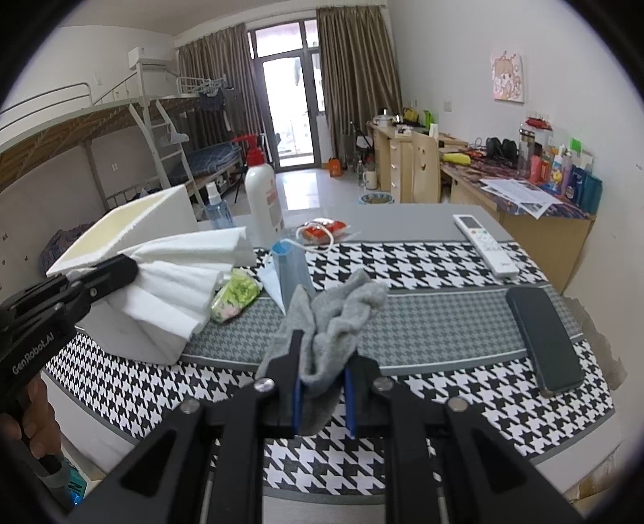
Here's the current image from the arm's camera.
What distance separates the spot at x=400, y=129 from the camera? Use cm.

Maybe 161.5 cm.

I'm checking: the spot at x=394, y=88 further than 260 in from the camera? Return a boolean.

False

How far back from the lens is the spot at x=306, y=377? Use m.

0.086 m or so.

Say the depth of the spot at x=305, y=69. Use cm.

Approximately 278.2 cm.

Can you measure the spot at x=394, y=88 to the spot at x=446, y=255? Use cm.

I get 366.8 cm.

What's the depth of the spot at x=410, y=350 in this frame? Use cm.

About 24.1 cm from the camera.

